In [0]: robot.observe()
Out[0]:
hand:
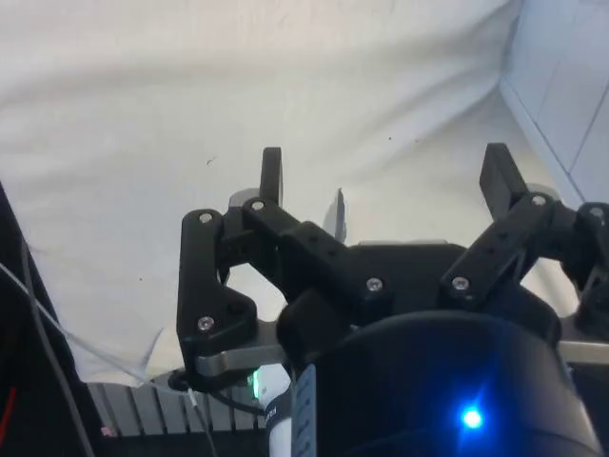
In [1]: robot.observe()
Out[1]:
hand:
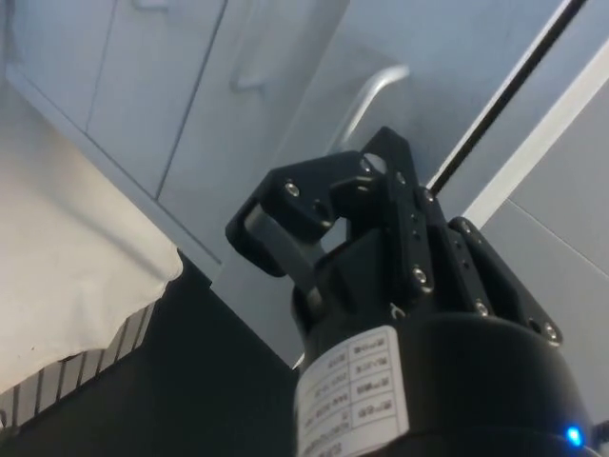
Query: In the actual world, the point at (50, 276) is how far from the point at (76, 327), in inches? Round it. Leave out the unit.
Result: 6
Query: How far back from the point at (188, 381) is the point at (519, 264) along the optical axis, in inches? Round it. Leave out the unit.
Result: 8
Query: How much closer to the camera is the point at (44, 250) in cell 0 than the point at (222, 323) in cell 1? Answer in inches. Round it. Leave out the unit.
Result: 17
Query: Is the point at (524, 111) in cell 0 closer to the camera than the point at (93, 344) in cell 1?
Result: Yes.
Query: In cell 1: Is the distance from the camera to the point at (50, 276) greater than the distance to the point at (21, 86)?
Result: Yes.
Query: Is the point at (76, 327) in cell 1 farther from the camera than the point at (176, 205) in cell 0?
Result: Yes.
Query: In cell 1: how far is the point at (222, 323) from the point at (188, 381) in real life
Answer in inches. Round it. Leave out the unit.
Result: 5
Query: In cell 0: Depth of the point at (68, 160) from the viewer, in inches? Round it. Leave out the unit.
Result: 25
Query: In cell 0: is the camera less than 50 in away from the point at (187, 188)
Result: Yes.
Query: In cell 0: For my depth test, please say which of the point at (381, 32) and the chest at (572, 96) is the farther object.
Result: point at (381, 32)
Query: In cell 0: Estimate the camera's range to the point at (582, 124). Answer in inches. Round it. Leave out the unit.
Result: 17
